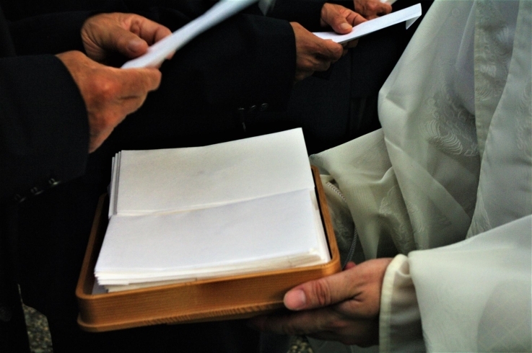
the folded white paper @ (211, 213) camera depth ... 0.857m
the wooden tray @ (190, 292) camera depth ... 0.787m
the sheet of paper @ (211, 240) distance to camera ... 0.815m
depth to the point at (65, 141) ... 0.827m
